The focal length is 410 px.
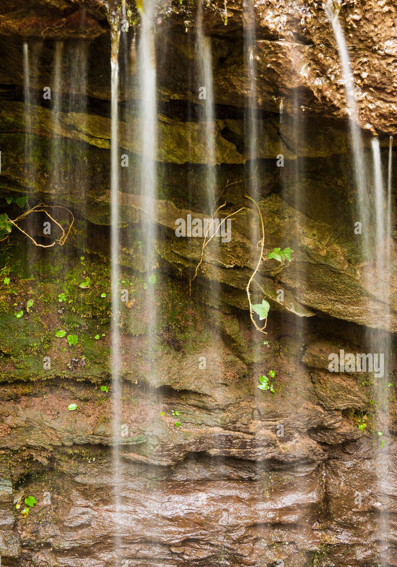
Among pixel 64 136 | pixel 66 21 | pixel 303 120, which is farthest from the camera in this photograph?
pixel 64 136

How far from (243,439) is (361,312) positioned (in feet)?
6.39

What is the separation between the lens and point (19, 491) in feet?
15.5

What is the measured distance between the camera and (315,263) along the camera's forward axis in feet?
14.7

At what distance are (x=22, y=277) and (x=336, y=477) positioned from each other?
14.4ft

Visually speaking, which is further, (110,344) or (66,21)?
(110,344)

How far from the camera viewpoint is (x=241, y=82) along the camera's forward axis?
3.45 metres

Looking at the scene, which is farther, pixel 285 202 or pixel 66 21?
pixel 285 202

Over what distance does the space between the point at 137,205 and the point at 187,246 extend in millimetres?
719

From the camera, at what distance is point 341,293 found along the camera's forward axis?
451 centimetres

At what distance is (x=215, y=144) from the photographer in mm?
4167

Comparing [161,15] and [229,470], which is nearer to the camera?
[161,15]

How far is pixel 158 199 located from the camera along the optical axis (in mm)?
4488

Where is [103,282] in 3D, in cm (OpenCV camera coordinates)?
(-115, -2, 506)

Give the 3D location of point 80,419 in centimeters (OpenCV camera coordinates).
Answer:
(-135, 154, 488)

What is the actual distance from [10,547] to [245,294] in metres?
3.61

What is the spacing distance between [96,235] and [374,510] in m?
4.47

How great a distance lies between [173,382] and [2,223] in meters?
2.71

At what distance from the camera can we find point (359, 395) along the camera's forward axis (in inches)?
198

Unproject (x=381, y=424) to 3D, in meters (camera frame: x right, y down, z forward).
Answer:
(2.21, 1.69, 5.10)

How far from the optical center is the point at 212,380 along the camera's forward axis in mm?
4977

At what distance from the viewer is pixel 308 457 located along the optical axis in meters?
4.90

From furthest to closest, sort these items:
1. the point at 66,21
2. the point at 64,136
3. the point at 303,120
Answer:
the point at 64,136, the point at 303,120, the point at 66,21
